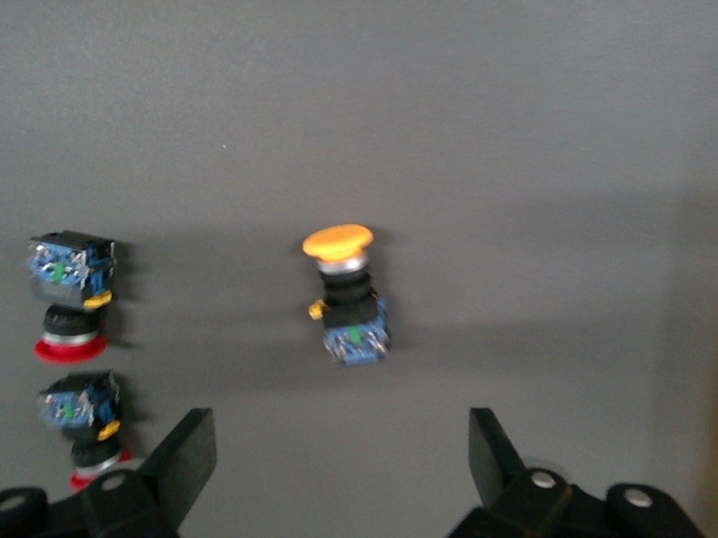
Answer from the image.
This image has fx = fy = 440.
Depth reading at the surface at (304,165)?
approximately 25.1 cm

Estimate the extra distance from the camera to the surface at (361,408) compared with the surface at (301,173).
approximately 4.8 cm

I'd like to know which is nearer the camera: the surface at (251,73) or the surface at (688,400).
the surface at (251,73)

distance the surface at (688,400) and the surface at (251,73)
approximately 33.9 cm

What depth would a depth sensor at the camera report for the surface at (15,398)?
approximately 31.7 cm

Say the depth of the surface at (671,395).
approximately 28.1 cm

